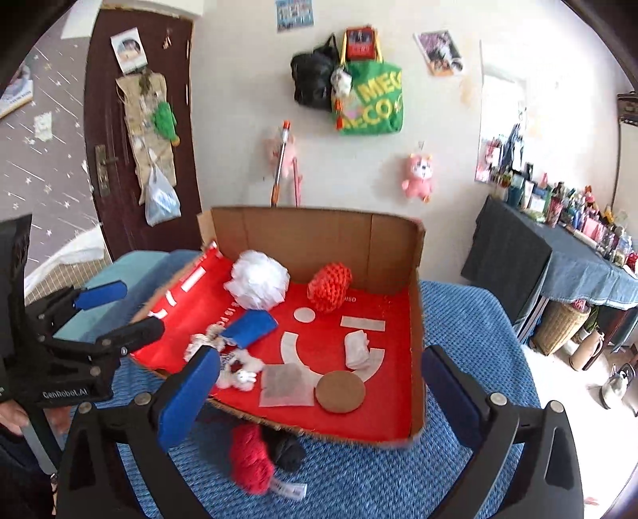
> So how far away from us is the point at <217, 321> in this picture?
34.8 cm
> need distance the point at <209, 458> to the point at <324, 389>
15.1 cm
> What's the depth to the point at <343, 202>?
132.8 cm
> In three-dimensional space, how far apart are the point at <346, 178> and the point at <343, 202>?
14.1 cm
> Camera-to-point at <517, 210> range?
87.1 cm
> Is the point at <346, 178> less than 300 cm out from the lens? (yes/no)
yes
> Estimate depth: the point at <441, 419>.
21.4 cm
> Could you estimate how far the point at <324, 389> is from the camera?
25.1 cm
